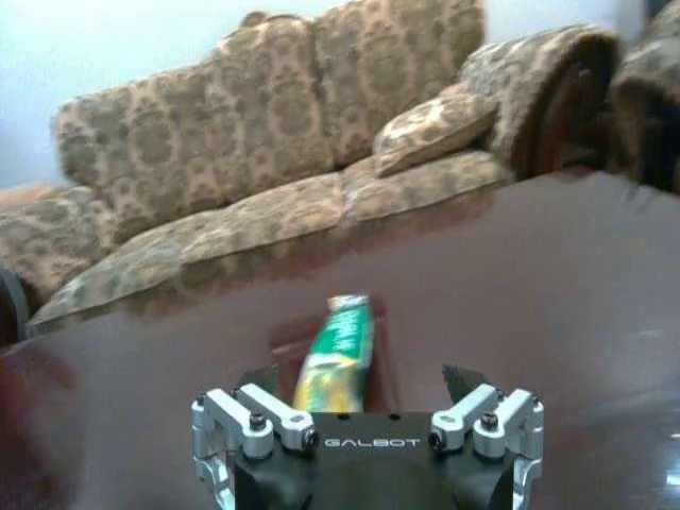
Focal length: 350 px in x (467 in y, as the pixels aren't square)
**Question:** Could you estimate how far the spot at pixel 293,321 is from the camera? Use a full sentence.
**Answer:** From the viewpoint of this photo, the spot at pixel 293,321 is 544 millimeters away.

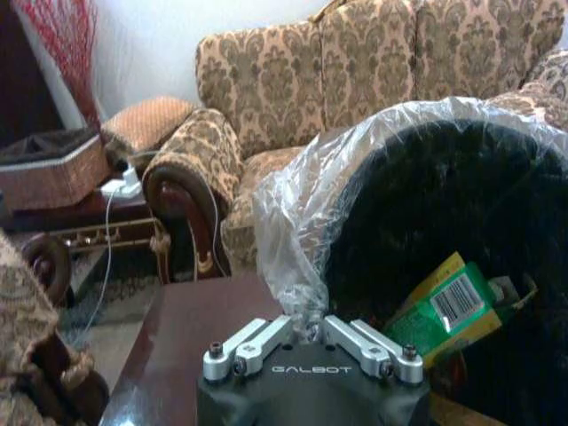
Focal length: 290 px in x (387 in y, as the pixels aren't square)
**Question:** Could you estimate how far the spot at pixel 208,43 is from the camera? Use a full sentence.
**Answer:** From the viewpoint of this photo, the spot at pixel 208,43 is 1687 millimeters away.

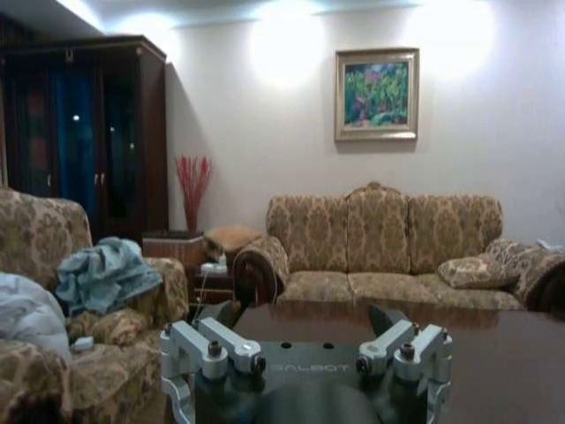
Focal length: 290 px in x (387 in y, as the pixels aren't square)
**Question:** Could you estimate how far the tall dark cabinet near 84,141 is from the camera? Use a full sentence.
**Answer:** From the viewpoint of this photo, the tall dark cabinet near 84,141 is 2912 millimeters away.

